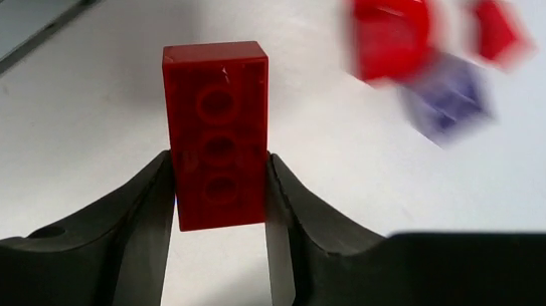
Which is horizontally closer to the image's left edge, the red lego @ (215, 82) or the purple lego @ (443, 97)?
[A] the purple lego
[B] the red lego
[B] the red lego
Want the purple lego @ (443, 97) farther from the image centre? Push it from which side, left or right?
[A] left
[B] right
[A] left
